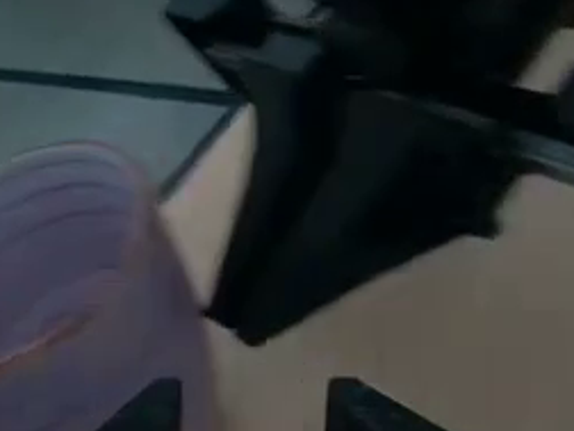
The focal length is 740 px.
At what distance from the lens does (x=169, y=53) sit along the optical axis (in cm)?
247.0

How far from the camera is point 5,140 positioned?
7.671 feet

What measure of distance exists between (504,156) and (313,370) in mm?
105

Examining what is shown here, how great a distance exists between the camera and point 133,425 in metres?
0.085

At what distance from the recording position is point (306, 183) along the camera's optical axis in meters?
0.221

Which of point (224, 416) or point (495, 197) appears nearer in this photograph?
point (495, 197)

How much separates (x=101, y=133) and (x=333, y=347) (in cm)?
207.3

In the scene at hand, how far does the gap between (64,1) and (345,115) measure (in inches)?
119.39

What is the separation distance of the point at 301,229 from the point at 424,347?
0.222 feet

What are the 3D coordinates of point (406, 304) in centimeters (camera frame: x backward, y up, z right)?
(-26.9, -3.2, 4.2)

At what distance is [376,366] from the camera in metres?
0.253

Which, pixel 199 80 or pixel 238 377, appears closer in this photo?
pixel 238 377

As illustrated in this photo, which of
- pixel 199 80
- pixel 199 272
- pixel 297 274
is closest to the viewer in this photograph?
pixel 297 274

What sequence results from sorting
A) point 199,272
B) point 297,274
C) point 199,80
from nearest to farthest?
point 297,274 → point 199,272 → point 199,80

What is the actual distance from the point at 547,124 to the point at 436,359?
0.096m

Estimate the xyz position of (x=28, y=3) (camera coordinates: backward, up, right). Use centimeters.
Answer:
(-306.7, 88.3, -108.5)

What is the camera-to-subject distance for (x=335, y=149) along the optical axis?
0.731 ft

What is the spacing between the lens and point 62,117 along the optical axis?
7.717 feet

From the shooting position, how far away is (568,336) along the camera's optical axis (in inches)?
9.60

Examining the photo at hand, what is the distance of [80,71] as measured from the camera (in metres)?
2.532

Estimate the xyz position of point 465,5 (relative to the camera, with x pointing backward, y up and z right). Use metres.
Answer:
(-0.201, 0.053, 0.045)

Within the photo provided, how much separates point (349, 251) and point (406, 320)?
6.9 cm

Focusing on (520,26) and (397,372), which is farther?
(397,372)
